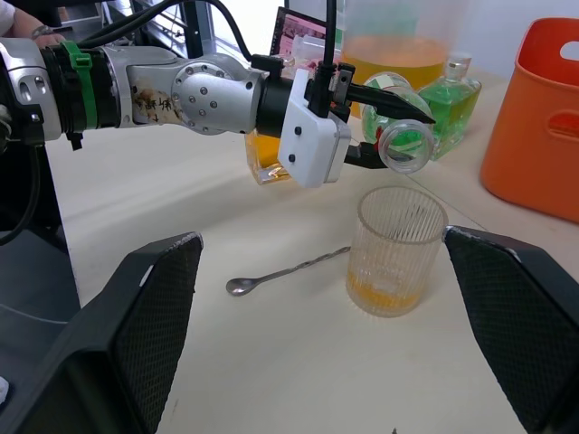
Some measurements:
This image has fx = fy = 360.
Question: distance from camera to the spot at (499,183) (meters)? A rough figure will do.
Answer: Approx. 0.41m.

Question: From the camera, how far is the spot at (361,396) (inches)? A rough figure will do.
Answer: Approx. 10in.

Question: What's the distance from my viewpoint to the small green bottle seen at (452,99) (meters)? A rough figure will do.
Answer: Approx. 0.45m.

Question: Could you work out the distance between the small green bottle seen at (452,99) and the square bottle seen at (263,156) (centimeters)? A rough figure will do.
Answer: Approx. 25cm.

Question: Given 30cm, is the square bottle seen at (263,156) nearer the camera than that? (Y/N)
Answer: N.

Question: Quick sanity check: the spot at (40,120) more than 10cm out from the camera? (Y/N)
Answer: Y.

